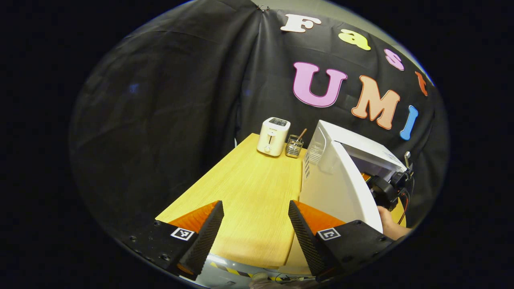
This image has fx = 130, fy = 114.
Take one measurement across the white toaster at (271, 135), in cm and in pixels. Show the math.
Physical size ≈ 12.5 cm
Edge pixels: (260, 132), (285, 140)
Size in the image = √((285 − 260)² + (140 − 132)²) = 26 px
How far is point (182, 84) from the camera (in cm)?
40.4
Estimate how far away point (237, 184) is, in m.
0.409
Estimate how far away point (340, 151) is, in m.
0.250
